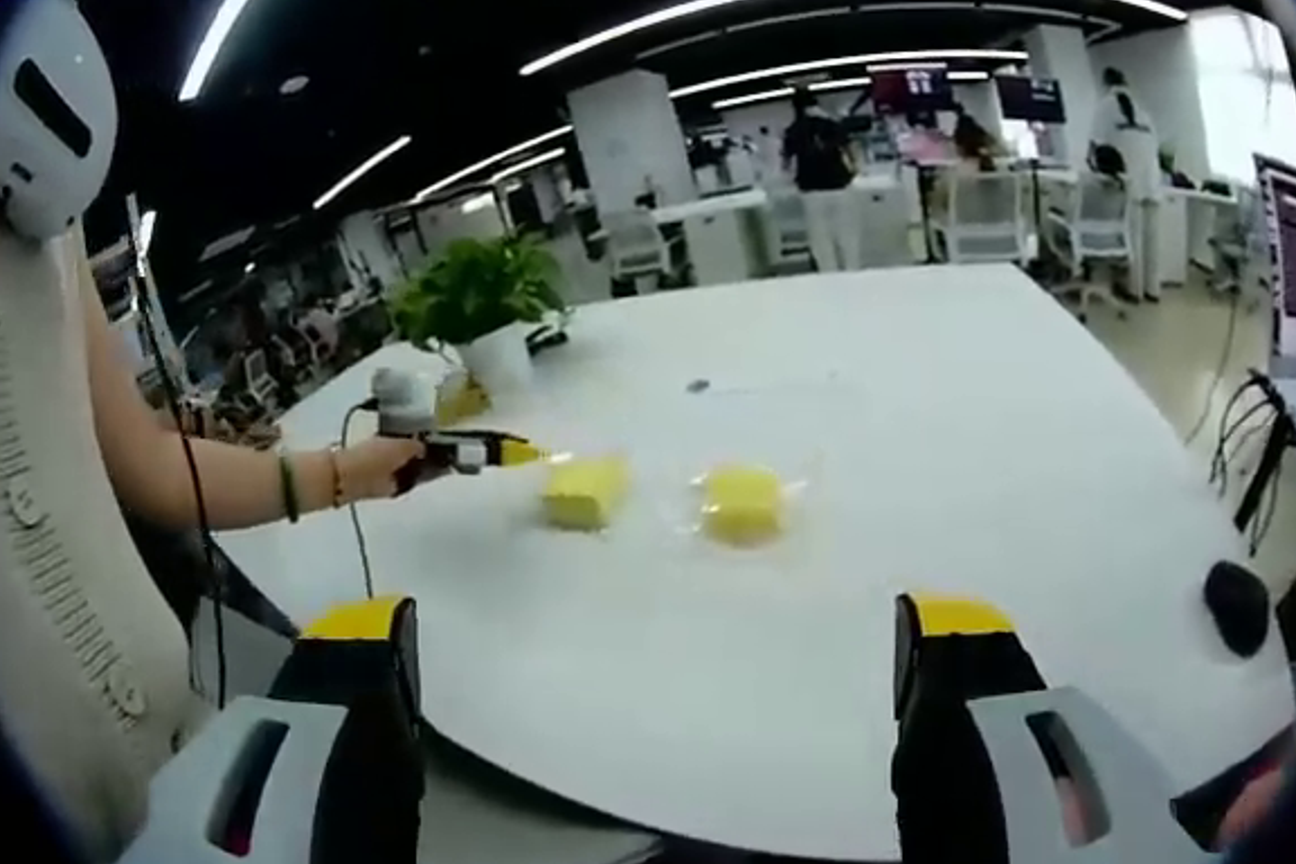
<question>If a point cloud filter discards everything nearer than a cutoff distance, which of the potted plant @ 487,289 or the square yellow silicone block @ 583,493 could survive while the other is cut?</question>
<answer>The potted plant</answer>
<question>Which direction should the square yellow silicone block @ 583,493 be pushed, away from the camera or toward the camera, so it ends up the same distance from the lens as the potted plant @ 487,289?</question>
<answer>Away from the camera</answer>
